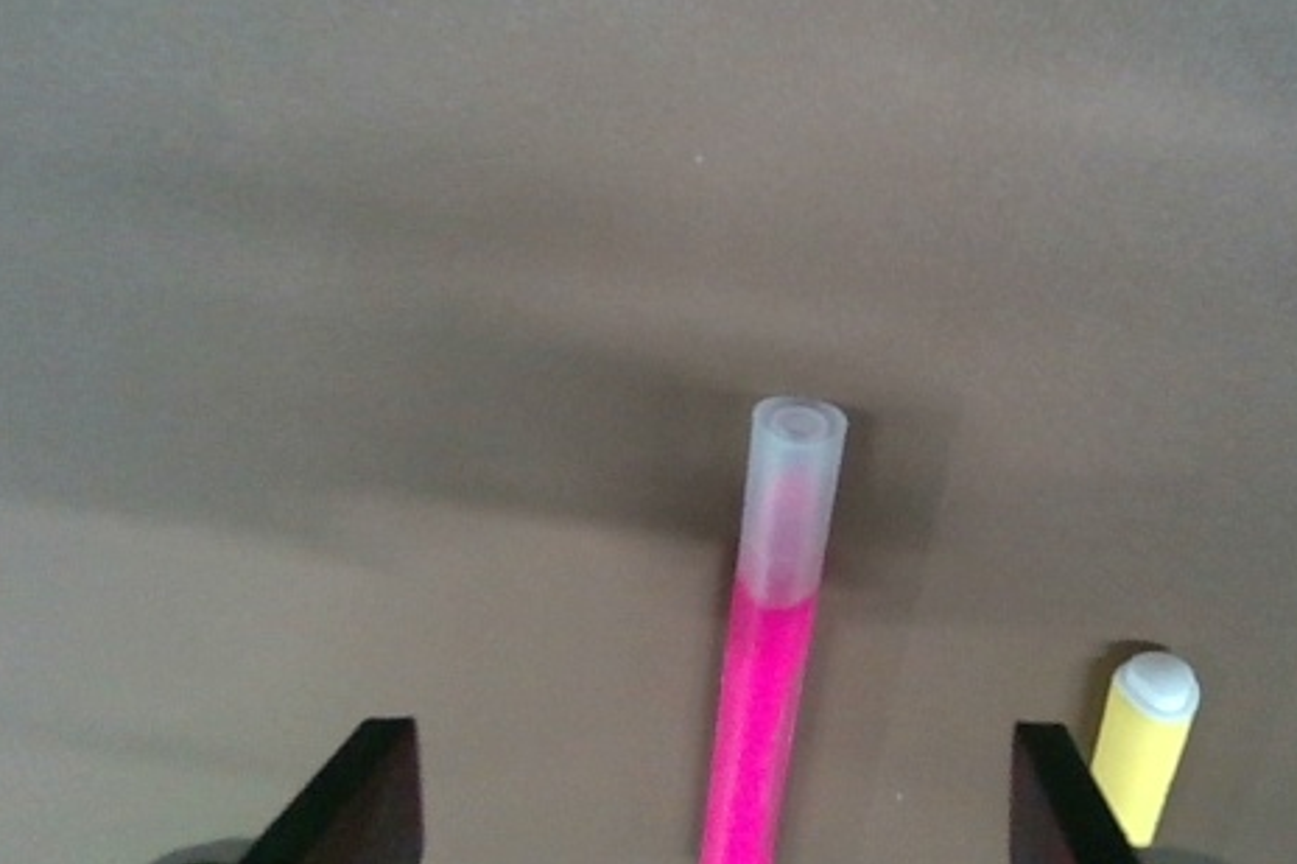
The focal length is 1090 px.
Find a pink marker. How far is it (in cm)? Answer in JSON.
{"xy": [767, 666], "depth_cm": 20.2}
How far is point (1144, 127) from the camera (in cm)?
15.4
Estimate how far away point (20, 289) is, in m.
0.182
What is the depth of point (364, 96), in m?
0.160
